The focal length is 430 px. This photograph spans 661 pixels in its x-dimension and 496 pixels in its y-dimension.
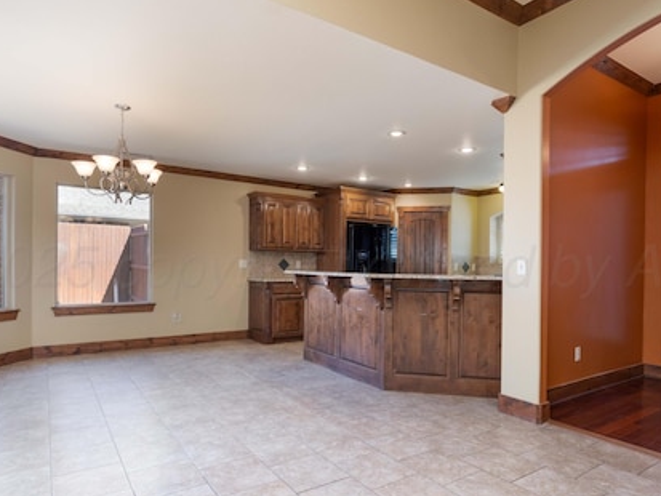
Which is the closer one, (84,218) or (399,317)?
(399,317)

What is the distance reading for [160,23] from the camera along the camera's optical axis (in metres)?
2.60

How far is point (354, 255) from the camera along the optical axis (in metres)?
7.42

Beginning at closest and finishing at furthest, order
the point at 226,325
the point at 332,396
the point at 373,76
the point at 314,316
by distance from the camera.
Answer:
the point at 373,76, the point at 332,396, the point at 314,316, the point at 226,325

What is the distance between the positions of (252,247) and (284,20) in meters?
4.72

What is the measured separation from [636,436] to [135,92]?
4554mm

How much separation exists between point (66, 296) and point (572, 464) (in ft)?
19.0

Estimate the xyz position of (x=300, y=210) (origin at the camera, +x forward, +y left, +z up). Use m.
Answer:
(7.20, 0.50, 0.60)

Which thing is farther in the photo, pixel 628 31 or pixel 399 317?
pixel 399 317

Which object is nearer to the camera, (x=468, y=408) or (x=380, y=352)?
(x=468, y=408)

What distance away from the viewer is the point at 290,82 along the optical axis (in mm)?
3387

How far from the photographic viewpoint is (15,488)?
225 cm

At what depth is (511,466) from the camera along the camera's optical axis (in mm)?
2481

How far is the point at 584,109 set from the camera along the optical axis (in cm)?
388

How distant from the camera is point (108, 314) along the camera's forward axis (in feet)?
19.1

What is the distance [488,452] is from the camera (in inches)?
105

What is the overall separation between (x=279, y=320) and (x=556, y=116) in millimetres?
4431

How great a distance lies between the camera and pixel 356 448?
2.73 m

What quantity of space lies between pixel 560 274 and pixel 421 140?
2147 mm

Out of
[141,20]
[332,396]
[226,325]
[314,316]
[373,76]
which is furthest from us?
[226,325]

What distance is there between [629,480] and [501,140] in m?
3.63

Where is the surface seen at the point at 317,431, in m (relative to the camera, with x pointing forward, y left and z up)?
(3.03, 0.09, -1.32)

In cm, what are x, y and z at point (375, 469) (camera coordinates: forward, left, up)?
(245, -26, -129)
